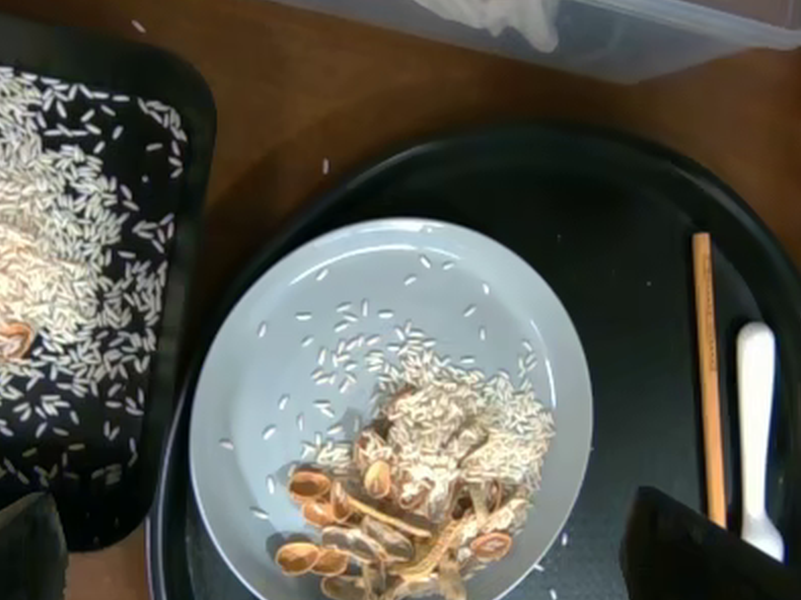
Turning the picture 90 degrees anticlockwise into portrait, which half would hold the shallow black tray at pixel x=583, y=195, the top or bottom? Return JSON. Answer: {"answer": "top"}
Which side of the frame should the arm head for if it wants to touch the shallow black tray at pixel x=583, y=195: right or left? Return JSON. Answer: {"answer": "right"}
